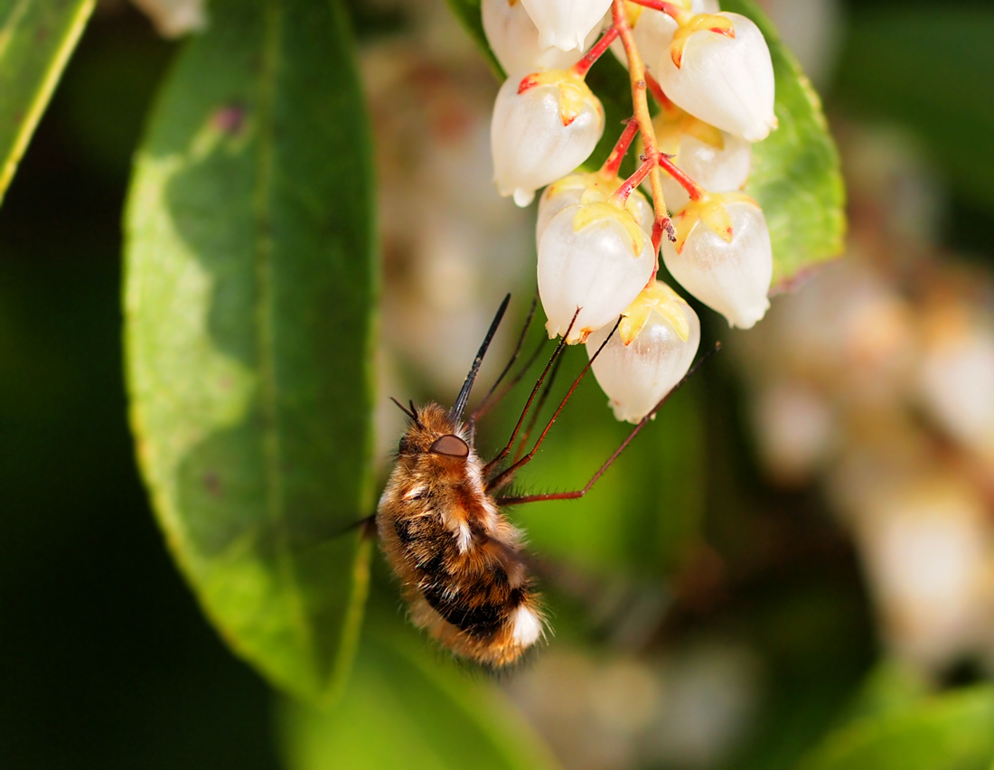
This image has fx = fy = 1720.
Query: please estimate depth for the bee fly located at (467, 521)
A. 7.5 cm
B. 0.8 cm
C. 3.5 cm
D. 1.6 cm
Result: A
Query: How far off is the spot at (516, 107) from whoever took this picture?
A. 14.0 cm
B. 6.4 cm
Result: B
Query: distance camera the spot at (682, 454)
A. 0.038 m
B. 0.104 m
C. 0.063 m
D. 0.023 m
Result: B
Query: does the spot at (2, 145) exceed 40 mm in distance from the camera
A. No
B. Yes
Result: B
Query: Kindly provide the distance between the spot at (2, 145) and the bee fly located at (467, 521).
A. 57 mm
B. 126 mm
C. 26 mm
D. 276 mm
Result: C
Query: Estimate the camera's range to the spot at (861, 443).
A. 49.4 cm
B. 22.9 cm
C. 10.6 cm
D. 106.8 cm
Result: C
